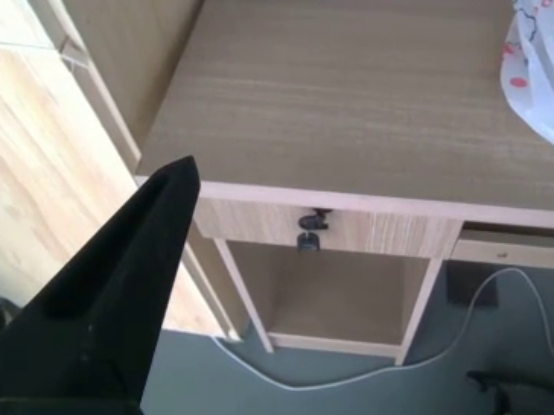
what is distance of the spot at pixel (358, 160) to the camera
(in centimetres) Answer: Maybe 45.5 centimetres.
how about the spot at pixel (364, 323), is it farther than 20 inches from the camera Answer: Yes.
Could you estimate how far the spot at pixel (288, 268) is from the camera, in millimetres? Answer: I'd say 1022 millimetres.
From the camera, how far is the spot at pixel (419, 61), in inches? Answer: The camera is 20.4 inches from the spot at pixel (419, 61).
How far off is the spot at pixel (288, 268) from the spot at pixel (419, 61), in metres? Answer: It comes to 0.589 metres.
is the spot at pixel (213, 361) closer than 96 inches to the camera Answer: Yes.
